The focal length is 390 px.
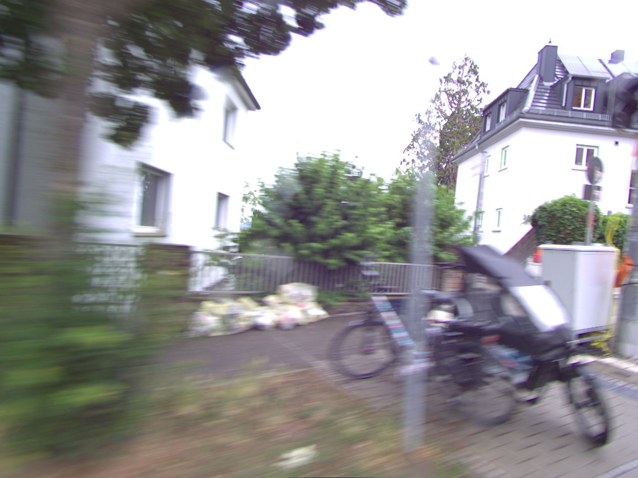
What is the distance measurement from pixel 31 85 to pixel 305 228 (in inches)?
187

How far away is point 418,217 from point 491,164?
20207mm

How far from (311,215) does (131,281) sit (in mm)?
4795

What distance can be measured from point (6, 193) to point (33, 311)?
2.16 meters

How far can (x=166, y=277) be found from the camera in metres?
2.48

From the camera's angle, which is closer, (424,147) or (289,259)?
(424,147)

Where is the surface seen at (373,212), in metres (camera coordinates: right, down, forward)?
(1.15, -0.54, 8.25)

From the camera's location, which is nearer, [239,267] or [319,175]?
[319,175]

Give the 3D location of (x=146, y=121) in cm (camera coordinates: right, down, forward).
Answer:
(-197, -129, 461)

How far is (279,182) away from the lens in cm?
745

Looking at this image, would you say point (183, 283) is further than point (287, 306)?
No

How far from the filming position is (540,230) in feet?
34.9

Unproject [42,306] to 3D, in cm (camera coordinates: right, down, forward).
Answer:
(-346, 82, 508)

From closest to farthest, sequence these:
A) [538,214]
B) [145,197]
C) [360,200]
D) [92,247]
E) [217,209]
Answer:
[92,247], [360,200], [145,197], [538,214], [217,209]

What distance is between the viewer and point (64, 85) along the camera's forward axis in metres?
2.12

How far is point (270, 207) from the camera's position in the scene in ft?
23.1

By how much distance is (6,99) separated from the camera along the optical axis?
86.8 inches

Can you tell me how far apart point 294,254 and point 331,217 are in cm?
93

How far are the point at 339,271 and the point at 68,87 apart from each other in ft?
17.9

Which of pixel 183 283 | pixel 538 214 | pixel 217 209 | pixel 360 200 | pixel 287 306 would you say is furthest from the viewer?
pixel 217 209

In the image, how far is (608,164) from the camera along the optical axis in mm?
17443

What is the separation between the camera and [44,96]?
2.10 m

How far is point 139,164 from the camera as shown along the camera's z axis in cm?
831
